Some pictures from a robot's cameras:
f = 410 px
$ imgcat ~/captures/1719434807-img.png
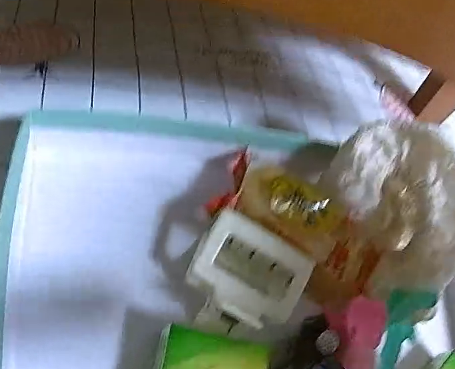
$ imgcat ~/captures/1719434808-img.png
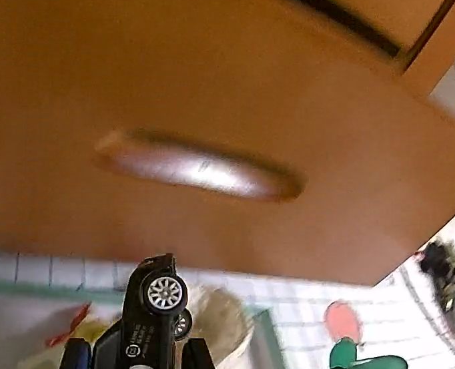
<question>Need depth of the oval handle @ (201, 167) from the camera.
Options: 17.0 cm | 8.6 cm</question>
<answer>17.0 cm</answer>
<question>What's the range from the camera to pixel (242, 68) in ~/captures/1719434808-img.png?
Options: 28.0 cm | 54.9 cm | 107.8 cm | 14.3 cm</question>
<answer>14.3 cm</answer>
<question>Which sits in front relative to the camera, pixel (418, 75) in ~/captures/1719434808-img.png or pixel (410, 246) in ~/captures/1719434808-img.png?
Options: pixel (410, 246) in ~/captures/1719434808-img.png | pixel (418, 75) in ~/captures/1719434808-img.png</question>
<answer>pixel (410, 246) in ~/captures/1719434808-img.png</answer>
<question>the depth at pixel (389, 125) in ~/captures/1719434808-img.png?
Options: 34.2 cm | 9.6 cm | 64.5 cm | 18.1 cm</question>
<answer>18.1 cm</answer>
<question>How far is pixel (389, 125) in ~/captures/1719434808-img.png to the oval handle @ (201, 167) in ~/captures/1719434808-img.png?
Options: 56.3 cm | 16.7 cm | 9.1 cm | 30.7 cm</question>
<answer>9.1 cm</answer>
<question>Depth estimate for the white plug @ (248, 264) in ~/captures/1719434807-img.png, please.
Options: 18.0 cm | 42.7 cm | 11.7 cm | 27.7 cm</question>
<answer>18.0 cm</answer>
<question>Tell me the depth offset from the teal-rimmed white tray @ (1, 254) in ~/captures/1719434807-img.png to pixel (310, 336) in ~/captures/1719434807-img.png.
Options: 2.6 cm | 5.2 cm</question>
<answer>2.6 cm</answer>
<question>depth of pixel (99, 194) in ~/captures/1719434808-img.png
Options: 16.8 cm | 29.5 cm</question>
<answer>16.8 cm</answer>
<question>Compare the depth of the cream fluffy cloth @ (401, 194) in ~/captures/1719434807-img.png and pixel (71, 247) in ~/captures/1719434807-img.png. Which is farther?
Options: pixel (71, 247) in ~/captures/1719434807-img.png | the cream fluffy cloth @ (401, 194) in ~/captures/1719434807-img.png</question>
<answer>the cream fluffy cloth @ (401, 194) in ~/captures/1719434807-img.png</answer>
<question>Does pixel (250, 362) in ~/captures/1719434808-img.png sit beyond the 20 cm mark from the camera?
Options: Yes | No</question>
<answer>Yes</answer>
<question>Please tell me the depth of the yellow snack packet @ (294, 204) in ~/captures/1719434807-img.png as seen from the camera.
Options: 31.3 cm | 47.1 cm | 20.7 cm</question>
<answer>20.7 cm</answer>
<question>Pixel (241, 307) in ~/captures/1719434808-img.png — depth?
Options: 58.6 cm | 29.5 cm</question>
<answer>29.5 cm</answer>
